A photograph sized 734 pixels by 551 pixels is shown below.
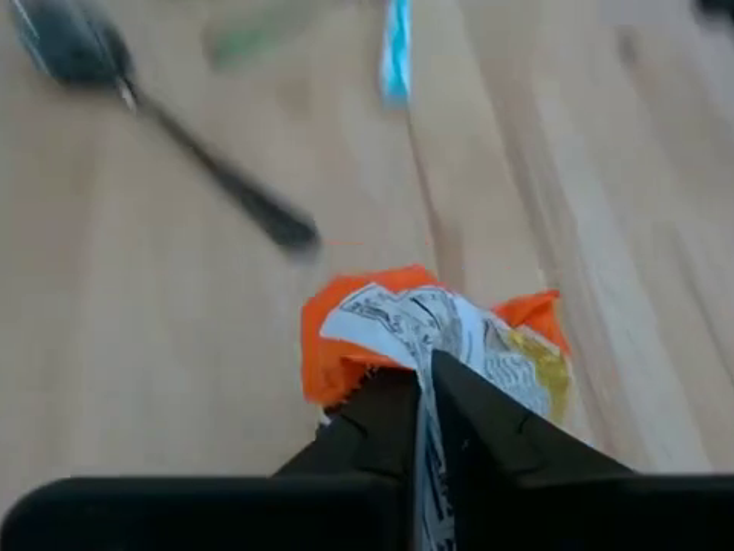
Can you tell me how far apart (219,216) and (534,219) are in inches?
5.56

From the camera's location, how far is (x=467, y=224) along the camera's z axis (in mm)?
223

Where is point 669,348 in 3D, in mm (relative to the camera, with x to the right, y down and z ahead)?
(130, 31, 211)

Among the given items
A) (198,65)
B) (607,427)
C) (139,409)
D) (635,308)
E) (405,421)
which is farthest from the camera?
(198,65)

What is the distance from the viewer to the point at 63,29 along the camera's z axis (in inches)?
8.38

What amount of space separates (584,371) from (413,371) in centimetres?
13.5

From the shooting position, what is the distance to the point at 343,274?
0.667 ft

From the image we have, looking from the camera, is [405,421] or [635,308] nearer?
[405,421]

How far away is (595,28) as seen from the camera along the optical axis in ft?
0.984

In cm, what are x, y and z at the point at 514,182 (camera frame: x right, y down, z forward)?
(7.1, -4.4, 23.7)

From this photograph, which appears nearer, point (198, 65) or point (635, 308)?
point (635, 308)

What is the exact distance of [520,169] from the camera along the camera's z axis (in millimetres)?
242

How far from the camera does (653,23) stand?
12.21 inches

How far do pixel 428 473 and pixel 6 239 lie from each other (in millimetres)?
186

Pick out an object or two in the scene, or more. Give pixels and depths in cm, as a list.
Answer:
- orange-and-white food packet (433,340): 10.5 cm

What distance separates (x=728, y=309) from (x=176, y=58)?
11.24 inches

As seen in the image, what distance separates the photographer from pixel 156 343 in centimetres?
18.0

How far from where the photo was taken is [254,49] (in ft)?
0.820
